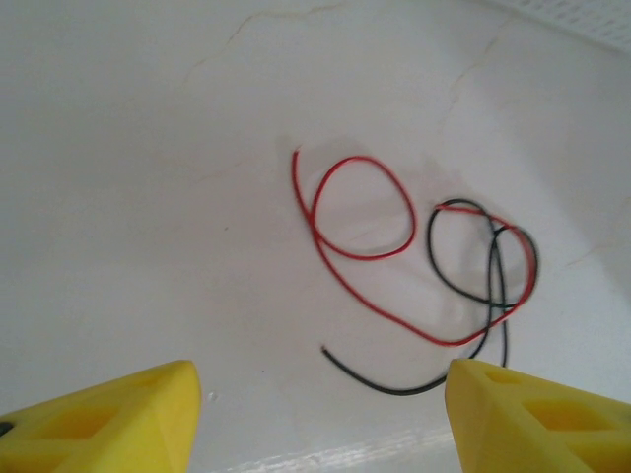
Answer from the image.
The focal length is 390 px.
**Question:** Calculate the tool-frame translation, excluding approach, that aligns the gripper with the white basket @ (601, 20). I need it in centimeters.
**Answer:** It's 20.7 cm right and 9.3 cm up in the gripper's frame.

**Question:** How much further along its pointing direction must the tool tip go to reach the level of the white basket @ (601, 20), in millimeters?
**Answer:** It's 257 mm.

